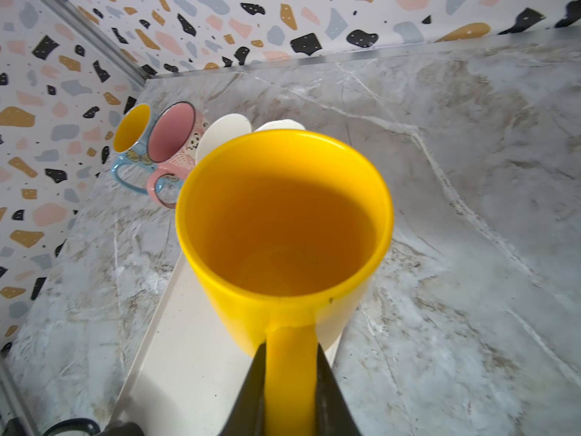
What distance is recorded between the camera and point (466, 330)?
223mm

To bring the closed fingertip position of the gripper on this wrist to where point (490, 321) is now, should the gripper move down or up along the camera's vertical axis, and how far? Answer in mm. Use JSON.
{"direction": "down", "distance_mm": 36}

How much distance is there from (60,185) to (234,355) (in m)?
0.642

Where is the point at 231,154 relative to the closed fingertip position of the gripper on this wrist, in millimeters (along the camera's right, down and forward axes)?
(-25, -76, 14)

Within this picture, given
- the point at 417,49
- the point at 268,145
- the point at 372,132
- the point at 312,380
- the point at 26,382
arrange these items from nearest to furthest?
1. the point at 312,380
2. the point at 268,145
3. the point at 372,132
4. the point at 417,49
5. the point at 26,382

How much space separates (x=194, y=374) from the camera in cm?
32.2

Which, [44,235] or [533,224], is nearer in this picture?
[533,224]

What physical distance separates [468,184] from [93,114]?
2.738ft

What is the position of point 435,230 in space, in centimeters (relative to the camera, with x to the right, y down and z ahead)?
(15.3, 1.2, 25.8)

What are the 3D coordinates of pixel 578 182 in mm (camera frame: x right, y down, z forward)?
(260, -30, 222)

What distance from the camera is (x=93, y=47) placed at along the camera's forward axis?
0.608 meters

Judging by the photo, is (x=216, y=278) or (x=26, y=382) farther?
(x=26, y=382)

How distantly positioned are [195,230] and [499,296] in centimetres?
26.4

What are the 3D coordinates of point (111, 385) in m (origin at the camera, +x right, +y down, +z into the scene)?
(-0.280, 0.245, 0.383)

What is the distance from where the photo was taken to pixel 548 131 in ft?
0.799

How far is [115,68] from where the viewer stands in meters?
0.658

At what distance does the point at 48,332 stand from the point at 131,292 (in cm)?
24.5

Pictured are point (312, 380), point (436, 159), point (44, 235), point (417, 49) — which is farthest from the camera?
point (44, 235)

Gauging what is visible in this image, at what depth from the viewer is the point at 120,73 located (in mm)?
670

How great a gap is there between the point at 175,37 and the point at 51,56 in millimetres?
299

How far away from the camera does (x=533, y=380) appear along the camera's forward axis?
0.645 ft

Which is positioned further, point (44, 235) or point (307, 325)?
point (44, 235)

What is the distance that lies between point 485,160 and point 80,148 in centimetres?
84.8

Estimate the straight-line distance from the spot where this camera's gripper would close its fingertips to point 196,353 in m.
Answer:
0.294

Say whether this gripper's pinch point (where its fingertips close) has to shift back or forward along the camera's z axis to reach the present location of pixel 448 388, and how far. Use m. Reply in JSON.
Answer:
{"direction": "forward", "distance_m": 0.122}

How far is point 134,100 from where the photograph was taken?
71.3 centimetres

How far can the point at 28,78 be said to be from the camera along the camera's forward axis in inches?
21.00
